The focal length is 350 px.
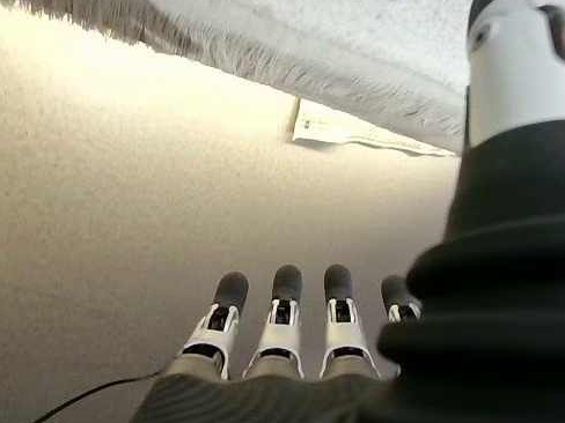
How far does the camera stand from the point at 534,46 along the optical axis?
60mm

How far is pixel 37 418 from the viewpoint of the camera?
0.734 m

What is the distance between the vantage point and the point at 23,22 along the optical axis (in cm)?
40.3

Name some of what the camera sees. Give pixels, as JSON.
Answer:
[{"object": "beige carpet", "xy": [83, 199]}, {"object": "white tag", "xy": [372, 131]}]

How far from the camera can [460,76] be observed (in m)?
0.313

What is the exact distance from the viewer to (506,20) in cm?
6.6

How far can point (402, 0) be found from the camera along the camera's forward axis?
0.221 metres

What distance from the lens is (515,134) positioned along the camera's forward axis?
5.7 centimetres

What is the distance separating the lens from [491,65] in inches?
2.59

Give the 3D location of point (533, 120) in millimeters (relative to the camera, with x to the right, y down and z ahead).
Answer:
(42, -15, 55)

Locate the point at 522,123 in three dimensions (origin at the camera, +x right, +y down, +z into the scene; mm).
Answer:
(41, -15, 56)
